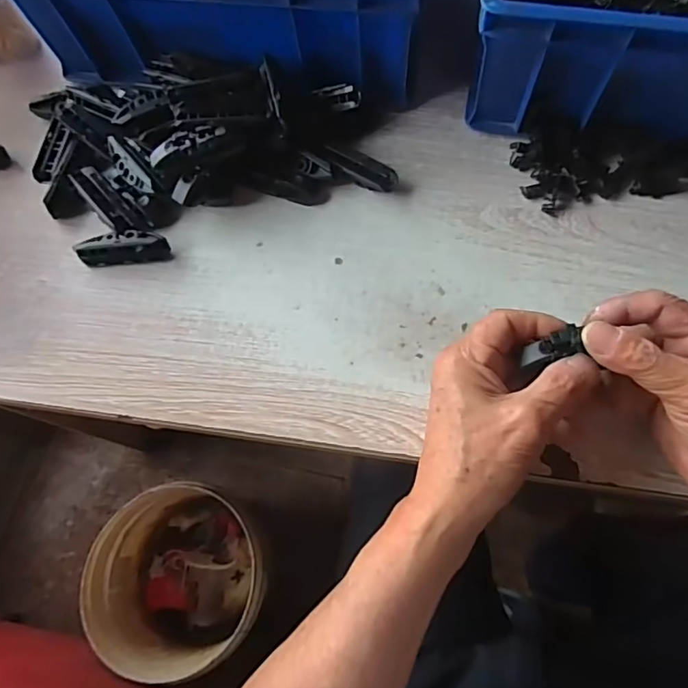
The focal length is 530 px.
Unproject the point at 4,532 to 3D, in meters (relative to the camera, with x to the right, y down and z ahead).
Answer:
(-0.652, 0.354, 1.098)

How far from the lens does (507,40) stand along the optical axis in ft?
1.129

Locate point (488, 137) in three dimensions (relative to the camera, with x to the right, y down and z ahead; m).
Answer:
(0.126, -0.179, 0.435)

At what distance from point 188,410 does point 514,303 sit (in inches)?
9.74

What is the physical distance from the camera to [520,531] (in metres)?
1.052

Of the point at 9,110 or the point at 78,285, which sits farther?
the point at 9,110

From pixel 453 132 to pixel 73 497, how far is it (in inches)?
41.11

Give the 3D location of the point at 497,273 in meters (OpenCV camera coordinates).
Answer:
(0.119, -0.056, 0.400)

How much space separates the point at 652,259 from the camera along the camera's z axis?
1.289 feet

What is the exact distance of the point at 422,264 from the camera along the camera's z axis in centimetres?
40.7

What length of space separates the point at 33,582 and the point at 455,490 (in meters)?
1.087

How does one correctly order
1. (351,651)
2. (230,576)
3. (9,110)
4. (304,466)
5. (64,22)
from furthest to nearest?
(304,466)
(230,576)
(9,110)
(64,22)
(351,651)

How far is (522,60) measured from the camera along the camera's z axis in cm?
35.9

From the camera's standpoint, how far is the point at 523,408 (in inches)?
11.20

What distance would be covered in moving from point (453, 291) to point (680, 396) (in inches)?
6.54

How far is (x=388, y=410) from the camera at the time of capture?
37.6 cm

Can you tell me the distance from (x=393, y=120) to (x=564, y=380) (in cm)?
28.0

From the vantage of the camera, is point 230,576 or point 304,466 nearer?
point 230,576

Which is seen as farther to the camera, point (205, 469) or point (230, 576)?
point (205, 469)

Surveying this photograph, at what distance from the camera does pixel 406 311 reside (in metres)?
0.397

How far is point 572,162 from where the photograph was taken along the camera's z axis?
0.410m

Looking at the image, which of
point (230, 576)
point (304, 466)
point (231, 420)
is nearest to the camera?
point (231, 420)
